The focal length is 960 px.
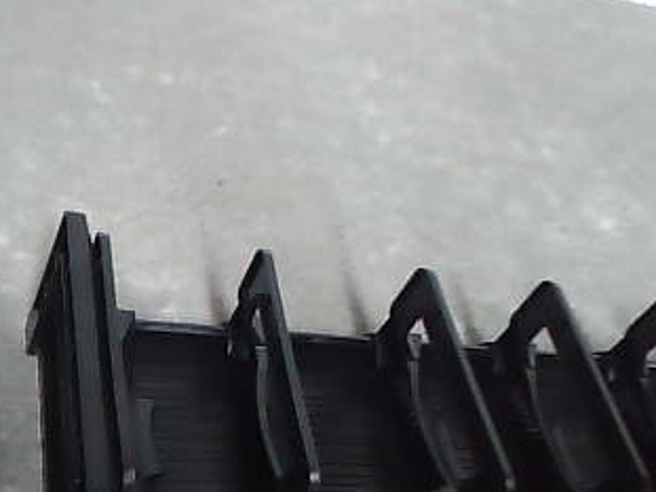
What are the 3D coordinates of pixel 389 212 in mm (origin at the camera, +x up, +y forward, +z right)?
(19, 553, 34)

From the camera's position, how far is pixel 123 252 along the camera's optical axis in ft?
1.482

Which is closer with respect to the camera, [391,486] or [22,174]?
[391,486]

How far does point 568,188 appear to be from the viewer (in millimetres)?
644

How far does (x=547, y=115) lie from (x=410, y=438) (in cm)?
34.2

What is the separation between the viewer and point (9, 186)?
44.9cm

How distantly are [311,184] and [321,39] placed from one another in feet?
0.475

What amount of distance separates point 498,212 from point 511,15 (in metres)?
0.238

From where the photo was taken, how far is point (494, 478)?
13.88 inches

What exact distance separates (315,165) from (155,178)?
0.103 metres

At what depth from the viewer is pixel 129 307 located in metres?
0.432

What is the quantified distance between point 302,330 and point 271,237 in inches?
2.35

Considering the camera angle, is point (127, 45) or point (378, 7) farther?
point (378, 7)

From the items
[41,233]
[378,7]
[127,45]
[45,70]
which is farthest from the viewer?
[378,7]

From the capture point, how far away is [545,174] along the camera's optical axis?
25.36 inches

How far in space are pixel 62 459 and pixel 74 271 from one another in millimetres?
70

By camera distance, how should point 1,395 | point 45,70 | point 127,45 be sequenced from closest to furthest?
point 1,395 < point 45,70 < point 127,45

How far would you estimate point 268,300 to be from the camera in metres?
0.369

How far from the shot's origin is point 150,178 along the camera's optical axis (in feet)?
1.616

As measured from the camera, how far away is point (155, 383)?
400mm

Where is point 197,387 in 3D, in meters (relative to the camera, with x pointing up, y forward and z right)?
(-0.061, 0.409, -0.056)

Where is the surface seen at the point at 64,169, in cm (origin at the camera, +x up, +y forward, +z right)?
(3.8, 47.2, -13.2)

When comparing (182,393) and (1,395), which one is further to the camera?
(182,393)
